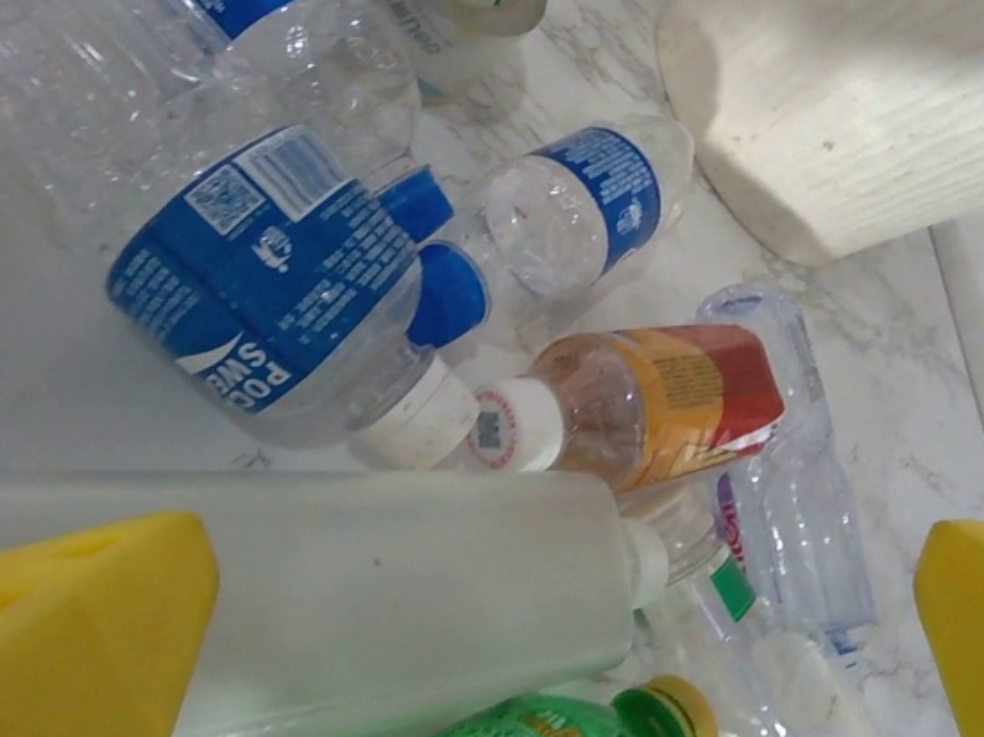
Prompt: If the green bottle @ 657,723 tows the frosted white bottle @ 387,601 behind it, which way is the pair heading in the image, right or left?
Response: Right

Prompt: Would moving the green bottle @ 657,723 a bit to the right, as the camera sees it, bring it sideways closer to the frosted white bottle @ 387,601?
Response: No

